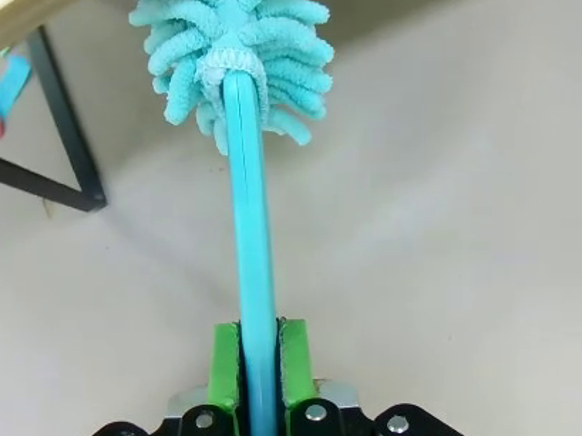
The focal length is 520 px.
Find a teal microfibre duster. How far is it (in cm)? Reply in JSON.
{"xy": [224, 3], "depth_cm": 14.8}
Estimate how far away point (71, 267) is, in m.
0.268
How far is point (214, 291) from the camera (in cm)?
25.2
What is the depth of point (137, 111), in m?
0.276
